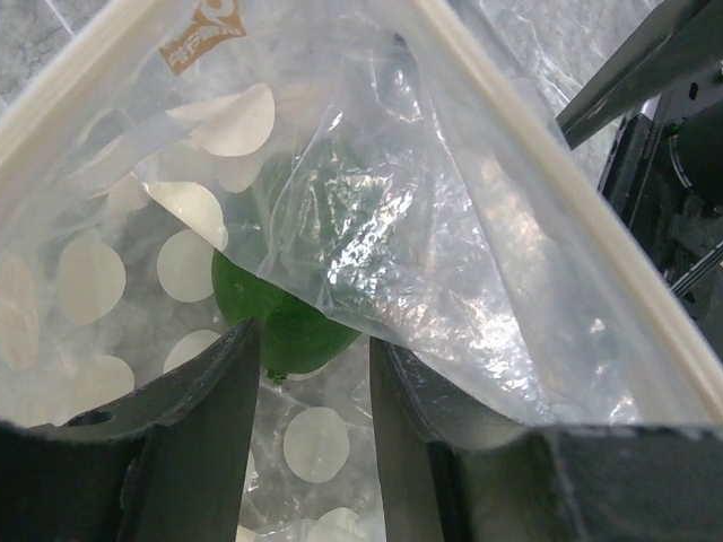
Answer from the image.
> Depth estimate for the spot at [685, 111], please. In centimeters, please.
approx. 33.3cm
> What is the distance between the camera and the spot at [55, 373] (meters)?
approx. 0.177m
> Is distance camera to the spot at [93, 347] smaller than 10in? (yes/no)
yes
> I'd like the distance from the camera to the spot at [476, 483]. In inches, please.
approx. 1.8in
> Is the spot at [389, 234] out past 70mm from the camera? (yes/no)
yes
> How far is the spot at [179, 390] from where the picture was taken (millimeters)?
approx. 87mm
